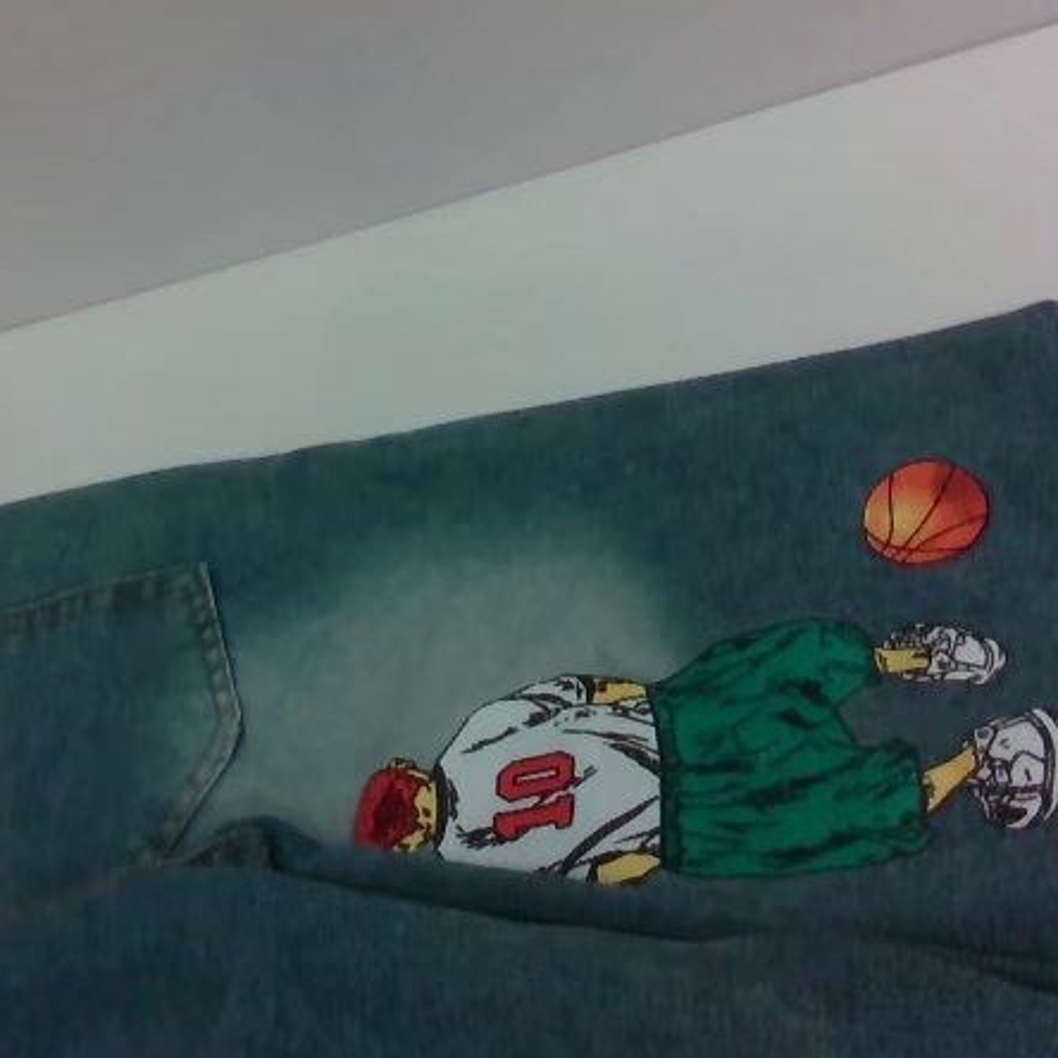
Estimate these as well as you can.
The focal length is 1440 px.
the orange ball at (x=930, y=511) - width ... 26 mm
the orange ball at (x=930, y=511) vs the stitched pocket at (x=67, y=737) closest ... the orange ball
